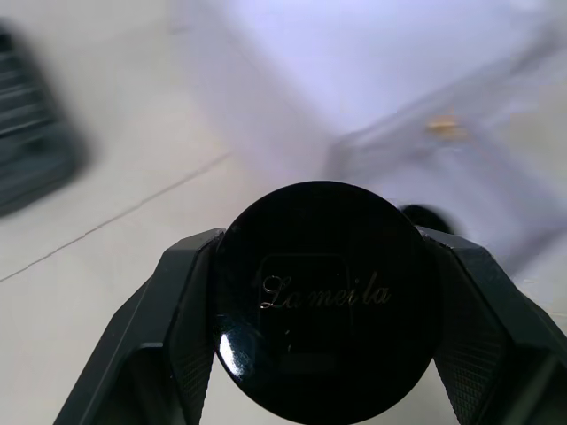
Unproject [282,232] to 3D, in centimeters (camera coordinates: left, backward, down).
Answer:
(0.0, -7.8, 0.5)

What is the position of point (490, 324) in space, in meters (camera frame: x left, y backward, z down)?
(-0.035, -0.058, 0.020)

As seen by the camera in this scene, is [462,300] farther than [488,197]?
No

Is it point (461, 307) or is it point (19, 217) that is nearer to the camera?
point (461, 307)

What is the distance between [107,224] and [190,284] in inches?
9.08

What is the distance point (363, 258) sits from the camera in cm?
7.7

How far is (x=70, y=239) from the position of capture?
10.10 inches

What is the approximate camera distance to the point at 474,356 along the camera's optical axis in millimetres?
62

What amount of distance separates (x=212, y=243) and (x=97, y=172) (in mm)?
247

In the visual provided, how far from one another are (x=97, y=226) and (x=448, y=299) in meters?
0.259

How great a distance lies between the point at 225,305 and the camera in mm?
75

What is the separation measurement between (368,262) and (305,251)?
14mm

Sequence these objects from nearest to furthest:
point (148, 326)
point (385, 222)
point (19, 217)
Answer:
1. point (148, 326)
2. point (385, 222)
3. point (19, 217)

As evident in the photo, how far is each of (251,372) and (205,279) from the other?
22 millimetres

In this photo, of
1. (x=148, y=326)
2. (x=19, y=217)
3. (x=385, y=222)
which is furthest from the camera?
(x=19, y=217)

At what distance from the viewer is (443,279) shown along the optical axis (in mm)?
75

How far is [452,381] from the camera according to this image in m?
0.070

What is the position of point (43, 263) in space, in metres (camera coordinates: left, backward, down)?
(0.170, -0.247, 0.040)

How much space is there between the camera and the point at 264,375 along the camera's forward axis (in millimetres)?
72

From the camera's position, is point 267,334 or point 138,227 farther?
point 138,227

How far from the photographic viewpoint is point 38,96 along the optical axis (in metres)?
0.293

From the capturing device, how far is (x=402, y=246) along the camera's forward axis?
0.254ft

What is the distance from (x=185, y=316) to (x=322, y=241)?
0.033 metres
